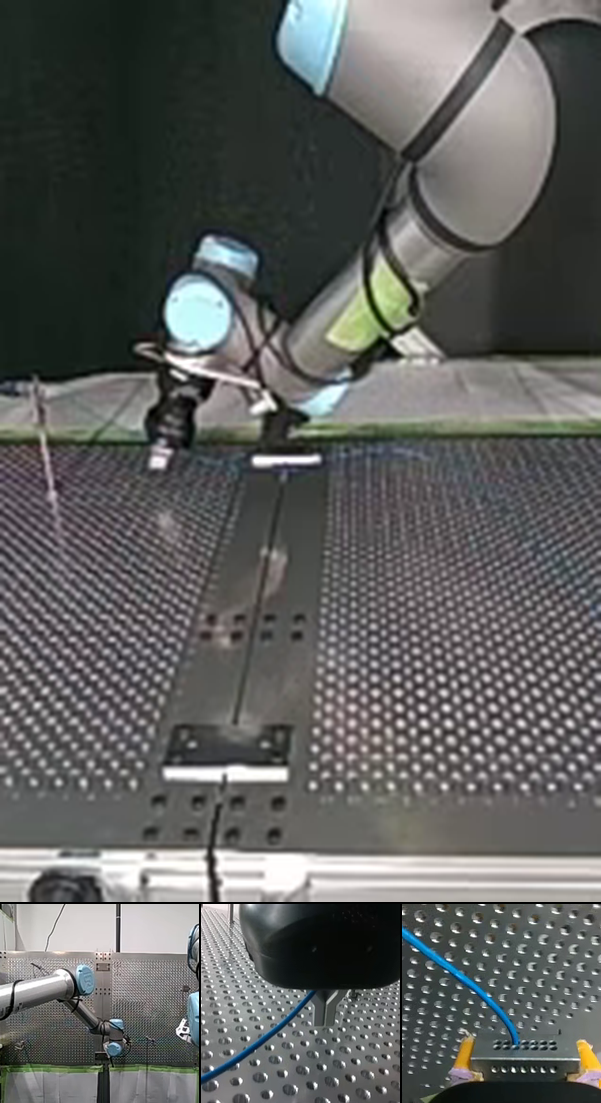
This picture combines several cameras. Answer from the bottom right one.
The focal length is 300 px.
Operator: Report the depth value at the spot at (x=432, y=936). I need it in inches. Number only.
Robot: 10.2
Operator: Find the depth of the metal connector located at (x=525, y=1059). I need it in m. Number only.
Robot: 0.112
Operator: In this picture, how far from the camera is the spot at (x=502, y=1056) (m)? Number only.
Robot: 0.114
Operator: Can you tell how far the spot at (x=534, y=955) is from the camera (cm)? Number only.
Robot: 26.7
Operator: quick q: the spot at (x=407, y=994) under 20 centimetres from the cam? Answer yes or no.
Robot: No.
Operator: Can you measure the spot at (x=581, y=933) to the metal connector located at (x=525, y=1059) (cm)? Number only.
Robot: 17.3
